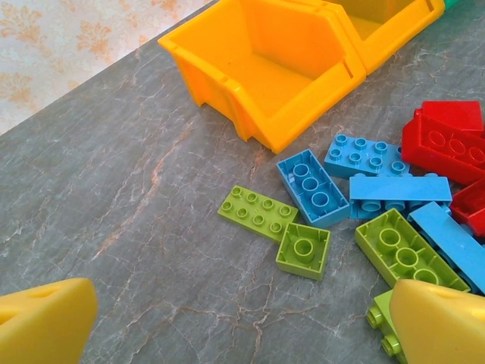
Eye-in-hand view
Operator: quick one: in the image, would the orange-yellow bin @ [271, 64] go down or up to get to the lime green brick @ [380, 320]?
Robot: Down.
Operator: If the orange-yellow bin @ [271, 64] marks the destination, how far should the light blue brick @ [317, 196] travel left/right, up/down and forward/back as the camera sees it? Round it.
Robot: 2 cm to the left; 16 cm up; 14 cm forward.
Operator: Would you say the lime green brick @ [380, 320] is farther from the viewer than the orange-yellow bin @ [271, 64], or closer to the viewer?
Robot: Closer.
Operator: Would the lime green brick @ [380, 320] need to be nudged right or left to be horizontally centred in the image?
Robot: Left.
